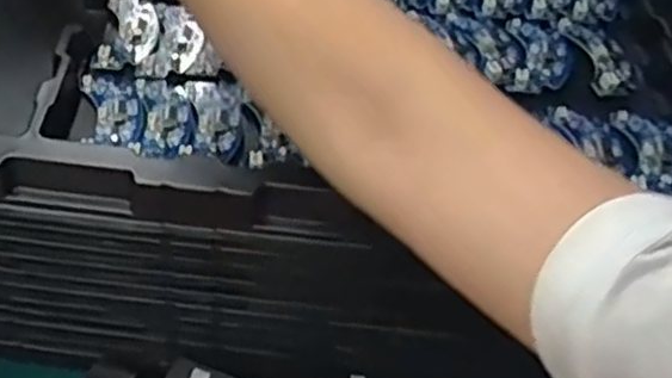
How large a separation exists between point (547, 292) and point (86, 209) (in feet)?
0.70

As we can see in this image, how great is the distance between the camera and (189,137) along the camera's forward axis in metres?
0.40

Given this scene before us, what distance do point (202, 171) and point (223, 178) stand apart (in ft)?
0.04

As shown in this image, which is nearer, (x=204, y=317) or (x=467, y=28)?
(x=204, y=317)

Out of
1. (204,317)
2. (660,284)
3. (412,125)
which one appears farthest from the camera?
(204,317)

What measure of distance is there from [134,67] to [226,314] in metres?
0.14

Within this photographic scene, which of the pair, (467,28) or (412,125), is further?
(467,28)

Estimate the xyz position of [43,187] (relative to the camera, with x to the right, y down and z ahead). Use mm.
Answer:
(-138, 0, 363)

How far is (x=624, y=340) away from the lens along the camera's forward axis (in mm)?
240

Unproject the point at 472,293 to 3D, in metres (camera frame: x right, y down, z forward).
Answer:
(0.045, 0.035, 0.289)

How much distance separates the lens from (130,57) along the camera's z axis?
43.5 centimetres

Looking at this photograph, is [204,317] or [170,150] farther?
[204,317]

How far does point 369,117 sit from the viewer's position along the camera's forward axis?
0.30 m

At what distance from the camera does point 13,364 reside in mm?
473

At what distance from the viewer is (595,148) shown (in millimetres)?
433

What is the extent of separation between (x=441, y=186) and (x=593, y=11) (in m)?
0.28

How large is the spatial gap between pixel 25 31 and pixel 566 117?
318mm

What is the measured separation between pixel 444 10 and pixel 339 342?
0.21m

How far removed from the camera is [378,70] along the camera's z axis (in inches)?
11.91

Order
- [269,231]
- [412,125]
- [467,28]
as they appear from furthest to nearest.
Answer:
1. [467,28]
2. [269,231]
3. [412,125]

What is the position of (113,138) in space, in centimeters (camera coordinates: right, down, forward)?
(-11.2, -2.5, 39.0)

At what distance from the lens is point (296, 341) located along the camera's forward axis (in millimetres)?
448

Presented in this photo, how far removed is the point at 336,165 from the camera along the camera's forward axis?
0.32 m
